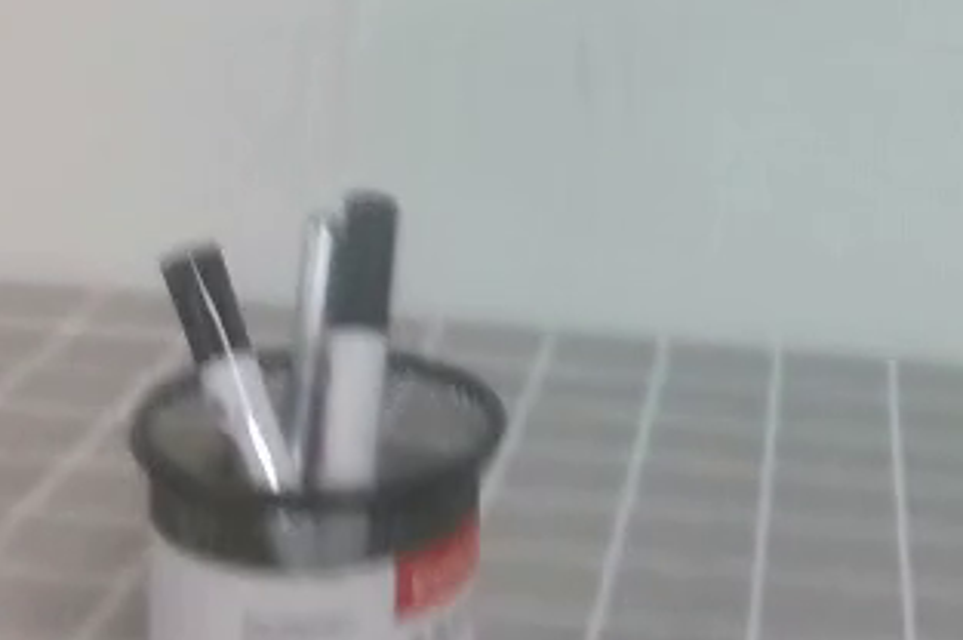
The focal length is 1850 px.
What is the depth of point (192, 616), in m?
0.43
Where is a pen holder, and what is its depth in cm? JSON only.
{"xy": [309, 613], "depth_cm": 42.5}
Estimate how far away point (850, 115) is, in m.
0.76
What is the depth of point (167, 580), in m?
0.43
